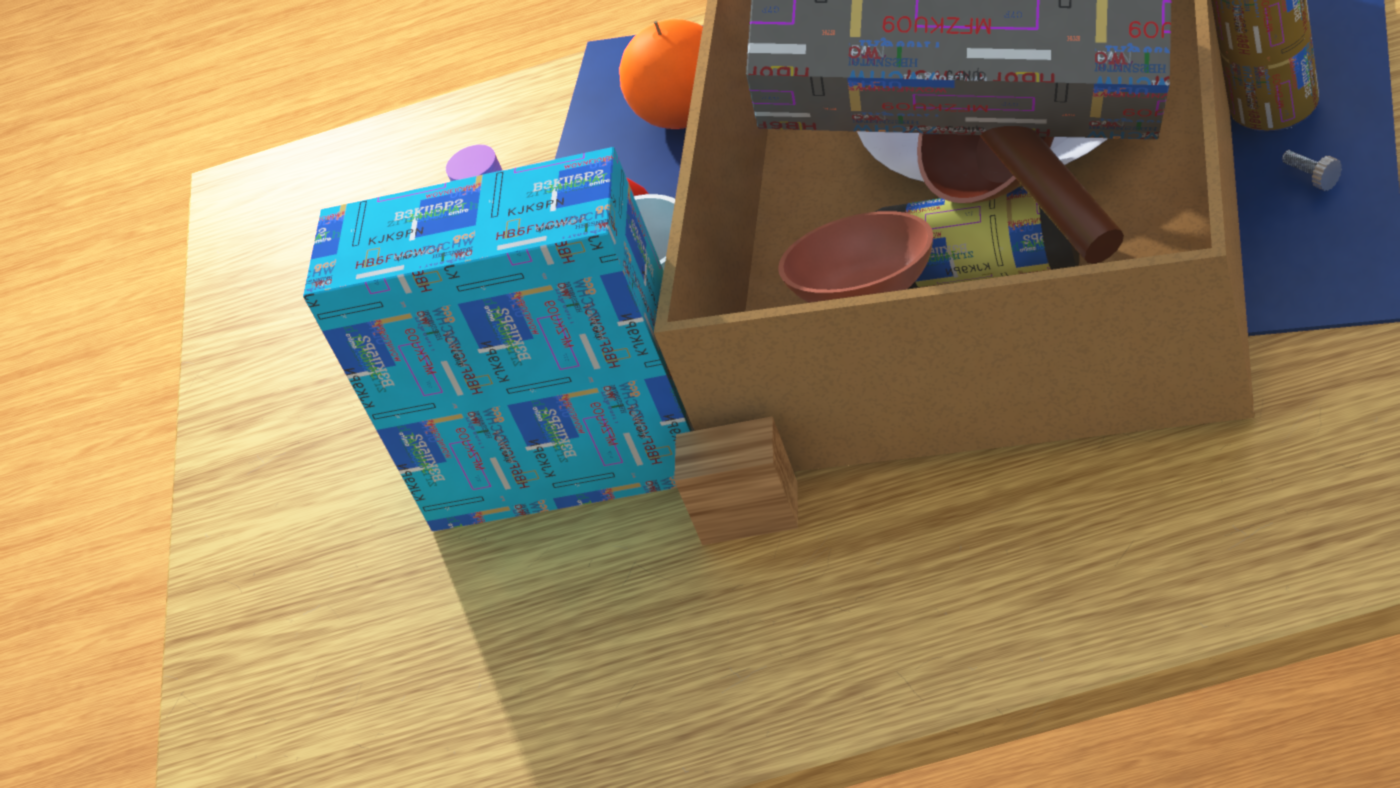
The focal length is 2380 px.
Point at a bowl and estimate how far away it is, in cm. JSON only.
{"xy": [858, 256], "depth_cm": 136.8}
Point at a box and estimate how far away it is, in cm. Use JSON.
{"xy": [961, 66], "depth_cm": 126.1}
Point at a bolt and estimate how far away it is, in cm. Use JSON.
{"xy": [1318, 170], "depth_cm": 136.1}
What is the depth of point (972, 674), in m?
1.206
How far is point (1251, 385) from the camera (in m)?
1.278
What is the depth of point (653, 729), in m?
1.239
